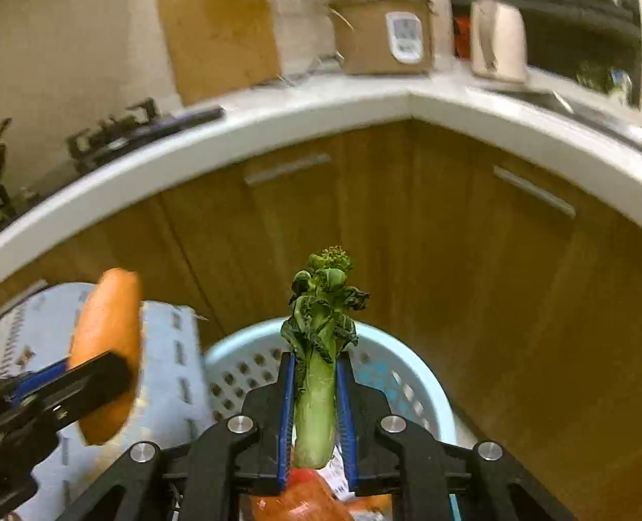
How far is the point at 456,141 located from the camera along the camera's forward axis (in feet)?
1.52

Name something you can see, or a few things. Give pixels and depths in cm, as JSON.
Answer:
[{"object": "pale blue basket", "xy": [421, 365], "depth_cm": 26.9}, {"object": "vegetable stalk", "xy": [318, 391], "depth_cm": 10.4}]

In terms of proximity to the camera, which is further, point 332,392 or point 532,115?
point 532,115

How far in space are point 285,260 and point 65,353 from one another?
15.92 inches

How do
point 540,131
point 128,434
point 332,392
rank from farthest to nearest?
1. point 540,131
2. point 128,434
3. point 332,392

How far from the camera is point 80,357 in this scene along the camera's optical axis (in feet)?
0.33

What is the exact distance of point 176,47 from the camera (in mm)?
687

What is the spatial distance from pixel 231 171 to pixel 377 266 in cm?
40.3

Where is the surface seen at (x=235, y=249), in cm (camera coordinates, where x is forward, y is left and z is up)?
(51.6, 14.2, 2.0)

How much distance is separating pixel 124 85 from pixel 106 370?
3.102ft

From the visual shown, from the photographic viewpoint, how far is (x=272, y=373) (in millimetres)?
354

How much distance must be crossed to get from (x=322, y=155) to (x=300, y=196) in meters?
0.08

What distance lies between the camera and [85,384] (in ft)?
0.28

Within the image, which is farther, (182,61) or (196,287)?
(182,61)

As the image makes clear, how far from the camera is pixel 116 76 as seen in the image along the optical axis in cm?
66.0

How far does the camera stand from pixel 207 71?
2.522 feet

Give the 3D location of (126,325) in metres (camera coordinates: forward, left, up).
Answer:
(0.120, 0.086, -0.027)

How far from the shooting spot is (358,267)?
684 millimetres
